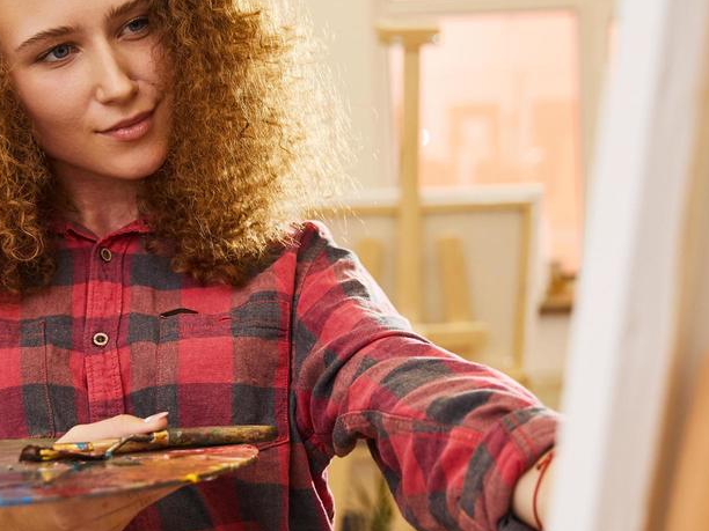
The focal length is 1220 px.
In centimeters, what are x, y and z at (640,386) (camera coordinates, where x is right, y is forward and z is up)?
(12, 50, -5)

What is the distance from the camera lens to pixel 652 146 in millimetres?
480

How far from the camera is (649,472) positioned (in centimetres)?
50

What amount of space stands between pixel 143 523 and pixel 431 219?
1881mm

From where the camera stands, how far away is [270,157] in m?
1.13

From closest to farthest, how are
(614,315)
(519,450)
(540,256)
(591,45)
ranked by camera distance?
(614,315)
(519,450)
(540,256)
(591,45)

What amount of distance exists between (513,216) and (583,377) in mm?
2348

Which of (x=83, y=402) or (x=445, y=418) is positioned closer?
(x=445, y=418)

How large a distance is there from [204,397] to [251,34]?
0.36m

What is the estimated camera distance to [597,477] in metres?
0.49

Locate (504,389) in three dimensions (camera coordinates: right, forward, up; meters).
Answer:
(0.10, 0.82, -0.08)

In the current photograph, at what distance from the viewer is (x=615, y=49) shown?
472mm

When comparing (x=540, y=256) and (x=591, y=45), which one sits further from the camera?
(x=591, y=45)

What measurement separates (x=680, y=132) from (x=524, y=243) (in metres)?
2.36

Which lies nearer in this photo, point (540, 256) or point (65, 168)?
point (65, 168)

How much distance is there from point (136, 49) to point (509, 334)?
6.47 feet

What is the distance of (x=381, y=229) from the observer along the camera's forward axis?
9.05ft

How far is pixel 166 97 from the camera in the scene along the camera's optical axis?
1.08 m

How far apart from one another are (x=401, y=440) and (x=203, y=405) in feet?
0.73

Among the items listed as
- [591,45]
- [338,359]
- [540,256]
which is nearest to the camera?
[338,359]

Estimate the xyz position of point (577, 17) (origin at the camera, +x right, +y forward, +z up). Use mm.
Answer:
(754, 4147, 836)

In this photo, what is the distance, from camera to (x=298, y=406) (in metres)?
1.03

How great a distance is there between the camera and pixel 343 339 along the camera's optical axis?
3.23 ft
